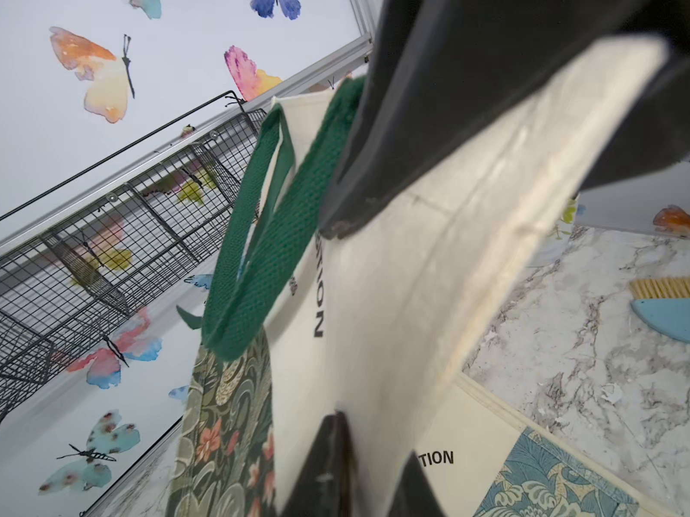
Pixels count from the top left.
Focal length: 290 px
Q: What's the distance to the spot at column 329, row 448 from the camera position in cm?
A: 7.5 cm
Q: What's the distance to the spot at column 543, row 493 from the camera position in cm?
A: 28.2 cm
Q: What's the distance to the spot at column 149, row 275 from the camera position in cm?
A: 53.0 cm
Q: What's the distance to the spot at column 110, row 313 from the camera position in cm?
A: 50.9 cm
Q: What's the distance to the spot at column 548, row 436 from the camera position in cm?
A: 31.7 cm
